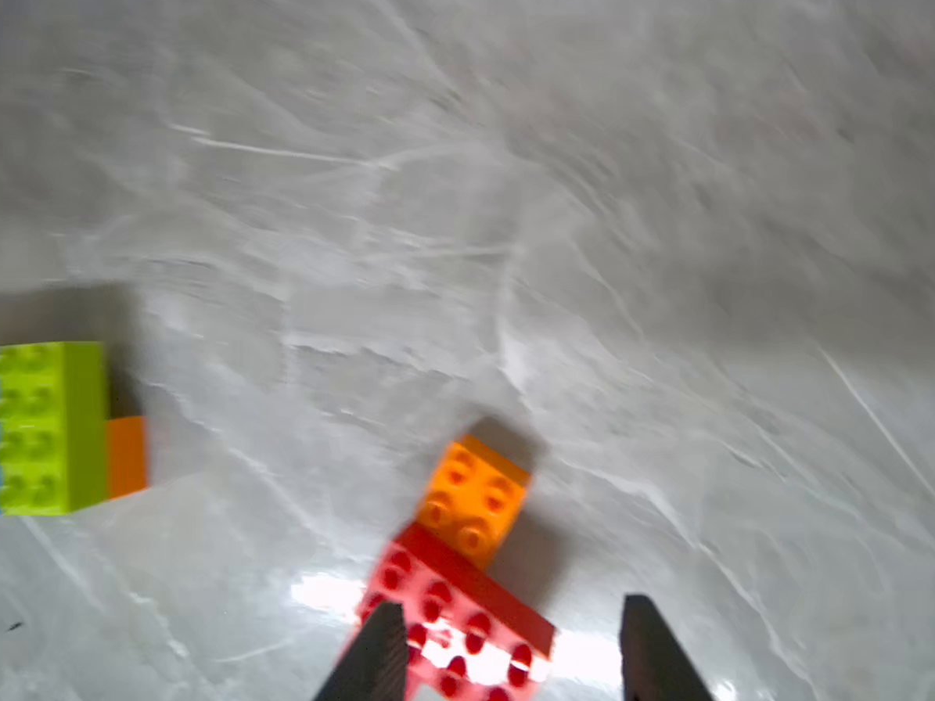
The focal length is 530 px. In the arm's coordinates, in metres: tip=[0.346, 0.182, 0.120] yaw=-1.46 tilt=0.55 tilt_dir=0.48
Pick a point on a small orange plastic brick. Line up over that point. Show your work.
Small orange plastic brick: at (480, 485)
Spot straight below the gripper: (564, 486)
Gap right in the image ~ -0.028 m
Gap up in the image ~ 0.003 m
Image right, in the arm's axes = (cos(yaw), sin(yaw)) = (cos(-1.46), sin(-1.46)) = (0.111, -0.994)
Image up, in the arm's axes = (-sin(yaw), cos(yaw)) = (0.994, 0.111)
Move = gap right * image right + gap up * image up = -0.028 * (0.111, -0.994) + 0.003 * (0.994, 0.111) = (0.000, 0.028) m
Goal = tip + move = (0.346, 0.182) + (0.000, 0.028) = (0.346, 0.210) m
Distance to move = sqrt(0.000**2 + 0.028**2) = 0.028 m
Lined up to begin with (within 0.02 m)? 0.028 >= 0.02, so no
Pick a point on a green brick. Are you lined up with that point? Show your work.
Green brick: at (47, 410)
Spot straight below the gripper: (564, 486)
Gap right in the image ~ -0.196 m
Gap up in the image ~ 0.025 m
Image right, in the arm's axes = (cos(yaw), sin(yaw)) = (cos(-1.46), sin(-1.46)) = (0.111, -0.994)
Image up, in the arm's axes = (-sin(yaw), cos(yaw)) = (0.994, 0.111)
Move = gap right * image right + gap up * image up = -0.196 * (0.111, -0.994) + 0.025 * (0.994, 0.111) = (0.003, 0.198) m
Goal = tip + move = (0.346, 0.182) + (0.003, 0.198) = (0.349, 0.380) m
Distance to move = sqrt(0.003**2 + 0.198**2) = 0.198 m
Lined up (within 0.02 m)? 0.198 >= 0.02, so no
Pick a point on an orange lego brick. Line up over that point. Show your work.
Orange lego brick: at (125, 429)
Spot straight below the gripper: (564, 486)
Gap right in the image ~ -0.193 m
Gap up in the image ~ 0.014 m
Image right, in the arm's axes = (cos(yaw), sin(yaw)) = (cos(-1.46), sin(-1.46)) = (0.111, -0.994)
Image up, in the arm's axes = (-sin(yaw), cos(yaw)) = (0.994, 0.111)
Move = gap right * image right + gap up * image up = -0.193 * (0.111, -0.994) + 0.014 * (0.994, 0.111) = (-0.008, 0.193) m
Goal = tip + move = (0.346, 0.182) + (-0.008, 0.193) = (0.338, 0.375) m
Distance to move = sqrt((-0.008)**2 + 0.193**2) = 0.193 m
Lined up to begin with (within 0.02 m)? 0.193 >= 0.02, so no
